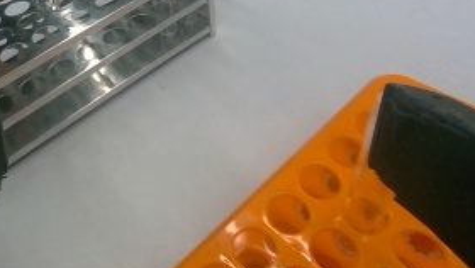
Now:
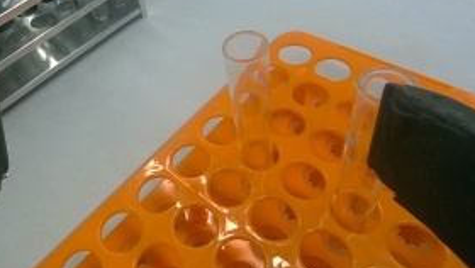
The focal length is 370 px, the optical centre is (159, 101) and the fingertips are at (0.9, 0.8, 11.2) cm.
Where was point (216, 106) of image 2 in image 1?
[313, 152]
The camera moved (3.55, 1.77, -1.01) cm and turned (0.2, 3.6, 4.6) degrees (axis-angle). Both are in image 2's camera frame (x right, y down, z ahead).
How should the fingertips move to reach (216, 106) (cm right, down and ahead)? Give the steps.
In image 1: (313, 152)
Lens distortion: small
With the camera's turn undone = (313, 152) rotated by (-0.2, -3.6, -4.6) degrees = (290, 141)
Disparity in x = 290 − 216 = 74 px
Pixels from centre = 290 − 159 = 131 px
Depth = (focal length × move right − pixels from centre × move ahead) ÷ disparity = (370 × 3.55 − 131 × (-1.01)) ÷ 74 = (1313.5 − (-132.31)) ÷ 74 = 1445.81 ÷ 74 = 19.5 cm
Right of the camera = (x − centre x) × depth ÷ focal length = (216 − 159) × 19.5 ÷ 370 = 3.0 cm
Down from the camera = (y − centre y) × depth ÷ focal length = (106 − 101) × 19.5 ÷ 370 = 0.3 cm
From the fingertips = (right, down, depth) − fingertips = (3.0, 0.3, 19.5) − (0.9, 0.8, 11.2) = (2.1, -0.5, 8.3) cm
Would the fingertips close on that exact spot? no
